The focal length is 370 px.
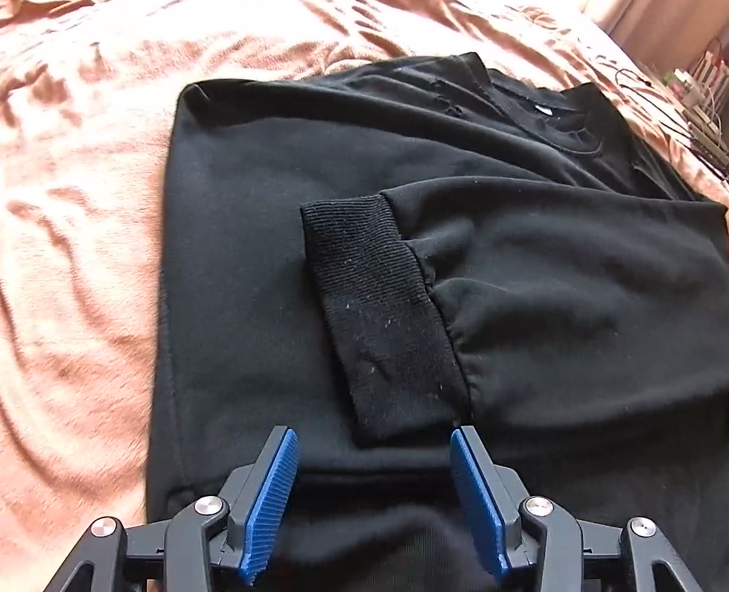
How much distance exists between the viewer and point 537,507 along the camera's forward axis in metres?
0.068

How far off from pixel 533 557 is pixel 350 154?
21.4 centimetres

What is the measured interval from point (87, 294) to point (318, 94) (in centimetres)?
18.7

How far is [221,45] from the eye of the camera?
0.257 meters

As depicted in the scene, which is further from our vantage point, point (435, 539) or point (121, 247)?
point (121, 247)

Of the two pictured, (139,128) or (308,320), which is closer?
(308,320)

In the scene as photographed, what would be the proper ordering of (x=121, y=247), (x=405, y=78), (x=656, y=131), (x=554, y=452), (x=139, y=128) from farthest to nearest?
1. (x=656, y=131)
2. (x=405, y=78)
3. (x=139, y=128)
4. (x=121, y=247)
5. (x=554, y=452)

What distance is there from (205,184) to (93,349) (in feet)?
0.344

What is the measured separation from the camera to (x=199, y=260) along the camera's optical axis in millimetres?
160

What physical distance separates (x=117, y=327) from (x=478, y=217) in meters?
0.201

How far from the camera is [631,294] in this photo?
0.204 m

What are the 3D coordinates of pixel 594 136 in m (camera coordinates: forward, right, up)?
(0.306, 0.235, 0.173)

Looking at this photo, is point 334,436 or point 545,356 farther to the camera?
point 545,356

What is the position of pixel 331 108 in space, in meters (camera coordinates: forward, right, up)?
(0.225, -0.022, 0.126)

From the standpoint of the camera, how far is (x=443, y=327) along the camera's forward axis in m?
0.151

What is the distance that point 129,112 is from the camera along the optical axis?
0.705 ft

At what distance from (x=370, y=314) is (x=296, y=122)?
14.6cm

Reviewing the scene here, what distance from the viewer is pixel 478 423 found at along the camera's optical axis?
138 millimetres

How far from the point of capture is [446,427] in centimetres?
13.8

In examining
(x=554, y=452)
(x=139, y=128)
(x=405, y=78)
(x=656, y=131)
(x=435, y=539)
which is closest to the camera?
(x=435, y=539)

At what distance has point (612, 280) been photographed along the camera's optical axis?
0.674 feet

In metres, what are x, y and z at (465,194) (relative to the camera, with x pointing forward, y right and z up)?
(0.205, 0.058, 0.060)

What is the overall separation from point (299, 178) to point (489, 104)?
0.620 feet
